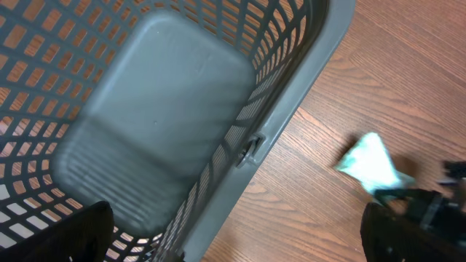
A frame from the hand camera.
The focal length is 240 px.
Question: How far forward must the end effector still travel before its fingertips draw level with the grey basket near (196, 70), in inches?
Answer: 13.9

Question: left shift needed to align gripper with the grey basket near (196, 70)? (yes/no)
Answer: Yes

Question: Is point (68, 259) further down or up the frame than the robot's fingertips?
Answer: Down

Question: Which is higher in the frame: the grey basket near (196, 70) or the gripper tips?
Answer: The grey basket near (196, 70)

